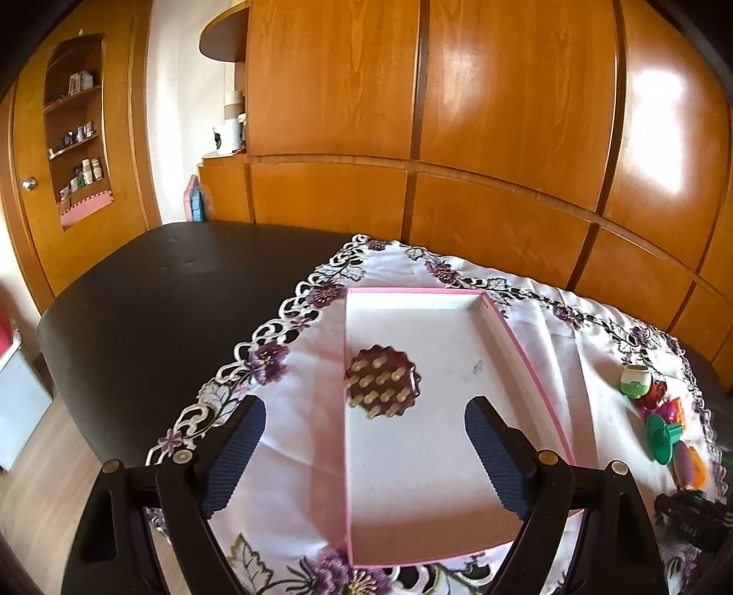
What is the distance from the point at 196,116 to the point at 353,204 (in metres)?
1.19

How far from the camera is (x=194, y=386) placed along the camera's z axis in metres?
0.26

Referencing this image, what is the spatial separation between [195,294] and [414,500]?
1.354ft

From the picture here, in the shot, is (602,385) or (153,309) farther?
(153,309)

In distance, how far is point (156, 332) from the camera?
0.32 meters

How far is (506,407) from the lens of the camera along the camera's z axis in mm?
248

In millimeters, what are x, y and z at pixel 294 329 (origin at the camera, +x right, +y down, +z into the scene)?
(-84, 11, 332)

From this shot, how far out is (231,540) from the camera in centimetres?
14.5

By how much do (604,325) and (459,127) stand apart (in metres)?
0.44

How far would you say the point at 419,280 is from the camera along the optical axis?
42.3cm

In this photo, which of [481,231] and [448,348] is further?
[481,231]

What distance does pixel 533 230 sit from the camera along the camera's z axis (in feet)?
1.49

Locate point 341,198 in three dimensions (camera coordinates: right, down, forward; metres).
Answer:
(-0.047, -0.253, 0.548)

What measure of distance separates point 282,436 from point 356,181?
482 millimetres

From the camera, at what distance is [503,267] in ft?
1.72

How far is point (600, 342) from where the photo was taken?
1.119ft

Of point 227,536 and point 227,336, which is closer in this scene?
point 227,536

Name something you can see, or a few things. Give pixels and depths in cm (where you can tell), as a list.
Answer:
- brown pegged disc (383, 388): 22.2 cm
- lace-edged cloth (293, 412)
- pink-rimmed tray (522, 364): 26.2 cm
